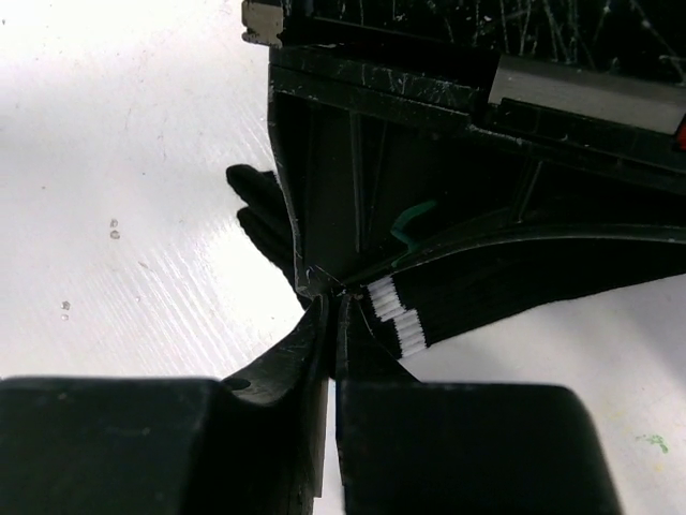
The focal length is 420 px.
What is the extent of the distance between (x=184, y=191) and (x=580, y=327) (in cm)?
16.5

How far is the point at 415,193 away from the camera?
0.357ft

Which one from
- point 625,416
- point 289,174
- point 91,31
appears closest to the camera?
point 289,174

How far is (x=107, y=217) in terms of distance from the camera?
184mm

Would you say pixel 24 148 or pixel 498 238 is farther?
pixel 24 148

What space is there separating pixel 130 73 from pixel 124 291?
0.319 ft

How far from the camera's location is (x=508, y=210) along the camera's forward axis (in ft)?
0.312

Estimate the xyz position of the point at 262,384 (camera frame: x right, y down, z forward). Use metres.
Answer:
(-0.016, 0.023, 0.075)

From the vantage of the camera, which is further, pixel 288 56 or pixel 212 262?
pixel 212 262

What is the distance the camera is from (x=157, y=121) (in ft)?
0.602

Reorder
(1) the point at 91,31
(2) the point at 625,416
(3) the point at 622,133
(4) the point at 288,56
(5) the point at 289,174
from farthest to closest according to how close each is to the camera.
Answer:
(1) the point at 91,31, (2) the point at 625,416, (5) the point at 289,174, (4) the point at 288,56, (3) the point at 622,133

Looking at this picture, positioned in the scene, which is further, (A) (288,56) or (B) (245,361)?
(B) (245,361)

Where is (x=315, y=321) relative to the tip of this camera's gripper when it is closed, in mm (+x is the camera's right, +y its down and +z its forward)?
(-5, 0, -32)

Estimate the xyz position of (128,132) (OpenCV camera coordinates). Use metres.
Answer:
(-0.099, -0.055, 0.185)

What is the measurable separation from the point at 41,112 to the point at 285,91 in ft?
0.541

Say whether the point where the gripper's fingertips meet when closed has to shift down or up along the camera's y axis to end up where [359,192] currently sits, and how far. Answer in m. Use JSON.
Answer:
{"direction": "up", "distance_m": 0.035}

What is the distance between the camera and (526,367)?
15.4 centimetres

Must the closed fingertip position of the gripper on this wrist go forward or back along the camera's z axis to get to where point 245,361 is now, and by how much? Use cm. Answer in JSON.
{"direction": "forward", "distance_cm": 2.1}

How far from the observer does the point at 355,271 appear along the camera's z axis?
0.441ft

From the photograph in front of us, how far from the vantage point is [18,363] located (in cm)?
18.6

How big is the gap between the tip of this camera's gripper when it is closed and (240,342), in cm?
4.9

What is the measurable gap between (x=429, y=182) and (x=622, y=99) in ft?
0.158

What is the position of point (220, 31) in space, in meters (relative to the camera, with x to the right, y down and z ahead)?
(-0.057, -0.097, 0.182)

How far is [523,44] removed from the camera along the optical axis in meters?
0.064

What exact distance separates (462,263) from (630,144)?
9.3cm

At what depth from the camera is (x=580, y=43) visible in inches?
2.39

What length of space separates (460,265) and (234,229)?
0.302ft
